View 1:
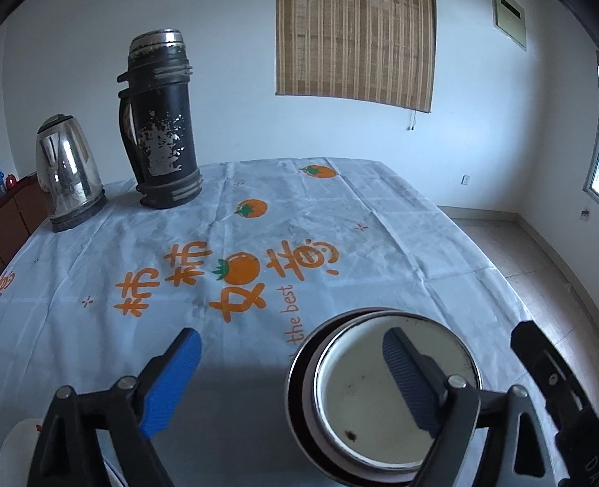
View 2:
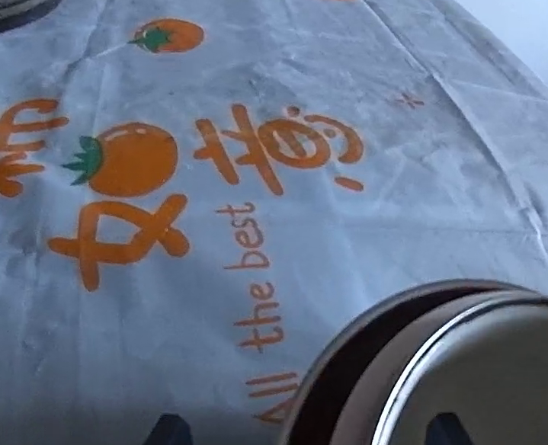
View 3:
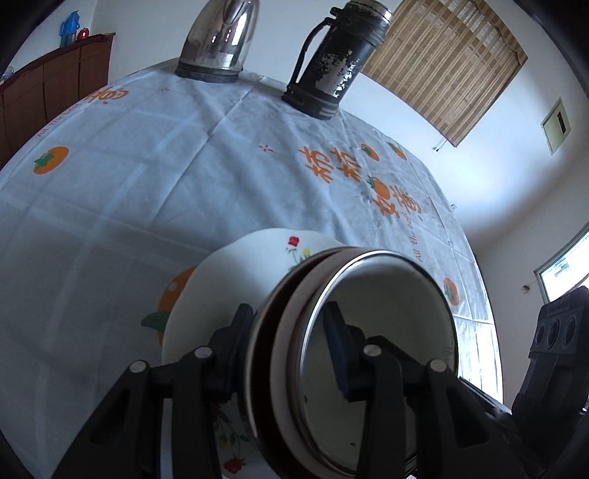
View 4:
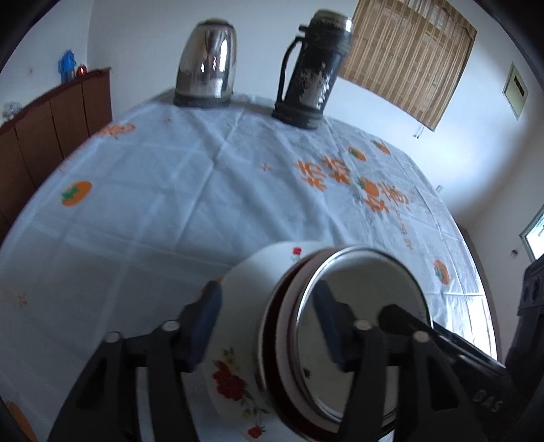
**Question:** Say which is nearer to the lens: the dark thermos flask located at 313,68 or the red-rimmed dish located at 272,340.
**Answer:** red-rimmed dish

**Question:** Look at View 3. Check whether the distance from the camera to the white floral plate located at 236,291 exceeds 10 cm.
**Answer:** yes

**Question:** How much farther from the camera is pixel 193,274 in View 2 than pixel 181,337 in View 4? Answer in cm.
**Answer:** 11.0

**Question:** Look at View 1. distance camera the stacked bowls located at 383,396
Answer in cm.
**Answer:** 14.4

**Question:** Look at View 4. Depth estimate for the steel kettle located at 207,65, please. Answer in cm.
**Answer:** 35.9

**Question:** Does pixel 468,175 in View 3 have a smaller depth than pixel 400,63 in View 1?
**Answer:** no

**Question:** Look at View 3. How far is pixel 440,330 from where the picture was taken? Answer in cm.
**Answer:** 11.2

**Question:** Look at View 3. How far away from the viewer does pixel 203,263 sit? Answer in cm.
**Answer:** 11.6

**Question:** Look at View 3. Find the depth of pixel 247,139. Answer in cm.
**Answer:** 27.8

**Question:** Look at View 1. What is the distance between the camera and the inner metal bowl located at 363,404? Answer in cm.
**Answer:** 14.3

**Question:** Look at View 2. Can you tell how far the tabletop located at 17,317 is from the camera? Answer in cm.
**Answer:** 15.5

